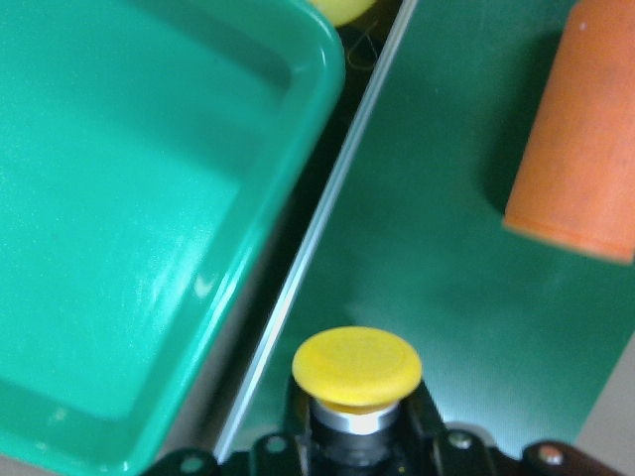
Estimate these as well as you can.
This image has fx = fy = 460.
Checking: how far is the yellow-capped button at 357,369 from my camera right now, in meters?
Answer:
0.141 m
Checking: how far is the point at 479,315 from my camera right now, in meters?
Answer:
0.195 m
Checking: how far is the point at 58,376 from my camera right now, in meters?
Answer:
0.243 m
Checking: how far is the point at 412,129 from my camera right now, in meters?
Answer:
0.175 m
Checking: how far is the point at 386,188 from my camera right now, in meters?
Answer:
0.179 m
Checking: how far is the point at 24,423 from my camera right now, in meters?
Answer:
0.232 m
